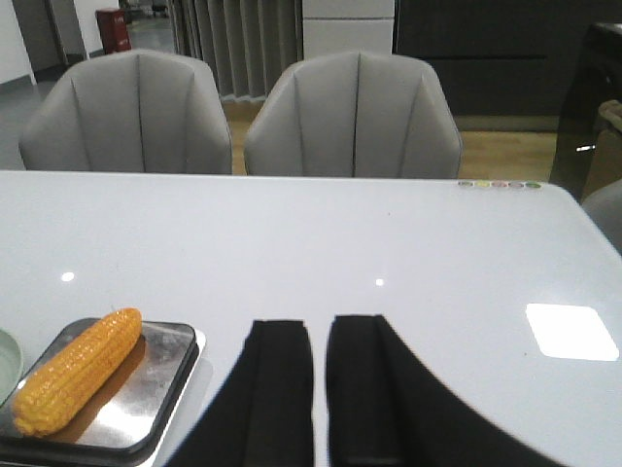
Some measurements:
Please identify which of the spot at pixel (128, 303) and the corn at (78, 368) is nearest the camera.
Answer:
corn at (78, 368)
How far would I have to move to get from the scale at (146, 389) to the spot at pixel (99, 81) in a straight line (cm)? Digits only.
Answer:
94.5
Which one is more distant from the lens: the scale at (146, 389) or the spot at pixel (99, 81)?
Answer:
spot at pixel (99, 81)
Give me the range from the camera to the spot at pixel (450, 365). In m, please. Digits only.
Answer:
0.477
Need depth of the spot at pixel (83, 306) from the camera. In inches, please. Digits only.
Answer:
22.5
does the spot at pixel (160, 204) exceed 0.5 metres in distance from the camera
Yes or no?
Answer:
yes
